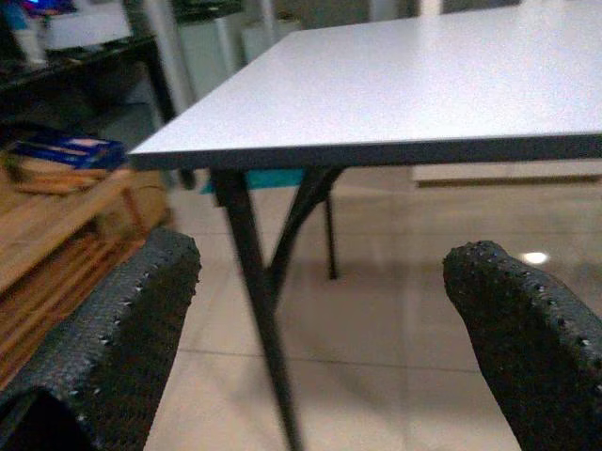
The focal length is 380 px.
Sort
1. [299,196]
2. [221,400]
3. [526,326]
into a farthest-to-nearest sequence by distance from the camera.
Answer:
[221,400], [299,196], [526,326]

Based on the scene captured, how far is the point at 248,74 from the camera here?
0.552m

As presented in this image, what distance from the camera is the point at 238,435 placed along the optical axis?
0.819 m

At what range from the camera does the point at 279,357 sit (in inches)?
21.04

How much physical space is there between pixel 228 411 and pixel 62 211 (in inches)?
23.13

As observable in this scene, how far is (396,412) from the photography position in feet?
2.707

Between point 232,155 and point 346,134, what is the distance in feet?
0.309

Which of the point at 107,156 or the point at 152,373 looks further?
the point at 107,156

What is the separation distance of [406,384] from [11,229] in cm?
93.4

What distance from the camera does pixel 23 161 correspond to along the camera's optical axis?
106.4cm

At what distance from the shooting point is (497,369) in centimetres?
8.1

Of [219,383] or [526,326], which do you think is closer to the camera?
[526,326]

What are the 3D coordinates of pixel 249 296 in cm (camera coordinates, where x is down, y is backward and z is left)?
(9.5, -47.0, 6.3)

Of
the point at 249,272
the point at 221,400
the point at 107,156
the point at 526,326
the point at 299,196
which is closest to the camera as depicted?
the point at 526,326

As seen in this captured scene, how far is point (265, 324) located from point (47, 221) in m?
0.605

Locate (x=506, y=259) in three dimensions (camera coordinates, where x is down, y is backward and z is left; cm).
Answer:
(0.9, -8.3, -4.6)

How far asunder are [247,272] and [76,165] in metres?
0.876

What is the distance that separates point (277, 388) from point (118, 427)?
547 millimetres

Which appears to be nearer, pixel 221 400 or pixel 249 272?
pixel 249 272

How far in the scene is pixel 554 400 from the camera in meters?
0.065

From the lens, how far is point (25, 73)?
100.4cm

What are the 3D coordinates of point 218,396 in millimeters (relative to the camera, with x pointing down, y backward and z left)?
(426, -904, 197)

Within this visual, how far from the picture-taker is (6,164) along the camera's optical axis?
1044 mm
